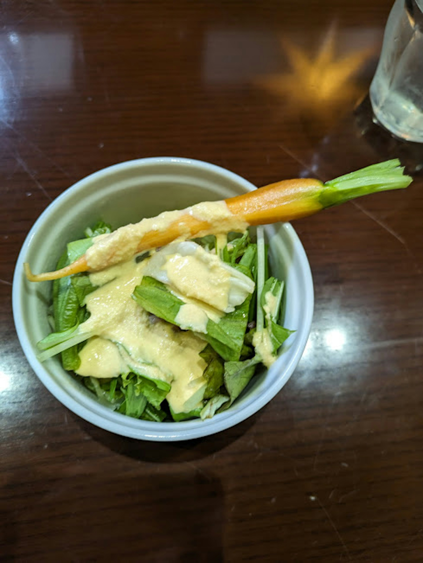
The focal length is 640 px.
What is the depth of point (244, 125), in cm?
37.0
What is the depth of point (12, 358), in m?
0.301
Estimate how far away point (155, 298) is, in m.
0.259
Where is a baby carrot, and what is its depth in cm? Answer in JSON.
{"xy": [257, 209], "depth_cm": 27.2}
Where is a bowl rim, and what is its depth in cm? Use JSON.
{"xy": [160, 427], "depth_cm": 25.2}
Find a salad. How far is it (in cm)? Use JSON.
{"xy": [168, 325], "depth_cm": 26.4}
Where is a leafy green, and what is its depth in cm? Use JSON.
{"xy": [215, 331], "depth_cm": 25.5}
